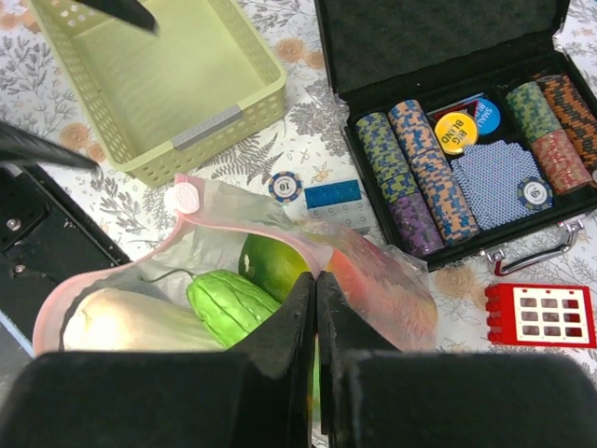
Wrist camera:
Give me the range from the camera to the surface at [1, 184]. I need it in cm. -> 51.2 cm
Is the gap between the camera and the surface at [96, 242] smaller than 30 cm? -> no
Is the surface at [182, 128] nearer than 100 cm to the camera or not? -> yes
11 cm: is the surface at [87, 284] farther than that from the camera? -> yes
